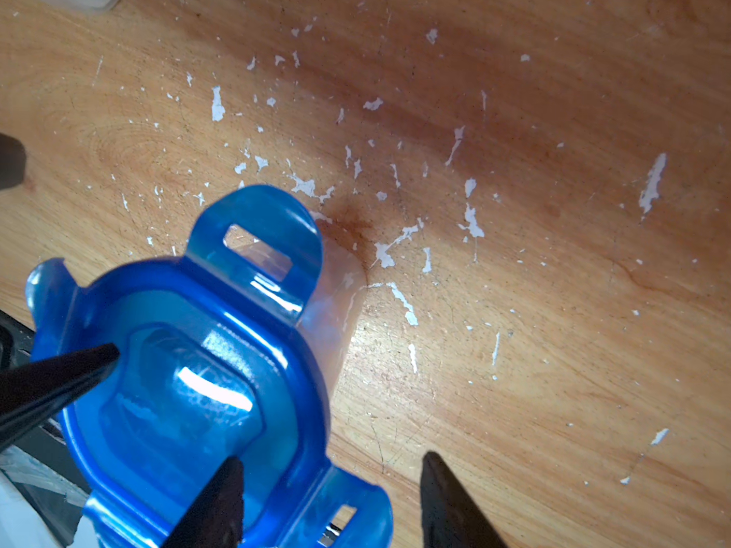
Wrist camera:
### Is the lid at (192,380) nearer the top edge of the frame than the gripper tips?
yes

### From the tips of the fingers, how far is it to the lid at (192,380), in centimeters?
4.6

